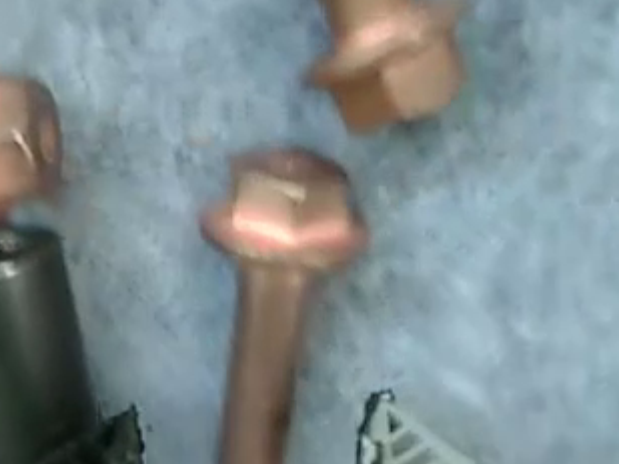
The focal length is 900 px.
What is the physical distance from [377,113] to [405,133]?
0.014 m

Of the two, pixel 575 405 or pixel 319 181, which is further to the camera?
pixel 575 405

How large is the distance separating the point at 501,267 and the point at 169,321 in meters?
0.046

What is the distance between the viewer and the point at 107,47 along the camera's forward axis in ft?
0.375

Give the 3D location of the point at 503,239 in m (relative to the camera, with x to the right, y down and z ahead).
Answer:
(0.026, 0.001, 0.125)

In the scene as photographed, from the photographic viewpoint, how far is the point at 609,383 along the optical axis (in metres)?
0.133

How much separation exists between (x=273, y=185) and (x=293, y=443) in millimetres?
44

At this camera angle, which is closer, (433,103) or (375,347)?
(433,103)

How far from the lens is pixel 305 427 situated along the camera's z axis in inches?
5.20

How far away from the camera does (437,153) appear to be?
12.1 centimetres

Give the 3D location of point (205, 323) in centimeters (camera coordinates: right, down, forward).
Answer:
(-1.5, 1.3, 12.6)

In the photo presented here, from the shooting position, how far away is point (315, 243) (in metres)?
0.109

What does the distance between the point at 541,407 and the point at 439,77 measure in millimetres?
54

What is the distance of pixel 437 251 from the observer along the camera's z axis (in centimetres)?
12.5

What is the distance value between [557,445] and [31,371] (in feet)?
0.251

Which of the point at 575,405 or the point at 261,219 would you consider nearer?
the point at 261,219

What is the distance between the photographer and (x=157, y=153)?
119 millimetres

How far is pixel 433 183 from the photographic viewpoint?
12.2cm

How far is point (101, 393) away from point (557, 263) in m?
0.066

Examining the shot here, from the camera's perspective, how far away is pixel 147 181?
0.393 ft

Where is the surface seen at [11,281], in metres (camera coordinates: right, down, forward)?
(-0.037, 0.006, 0.108)
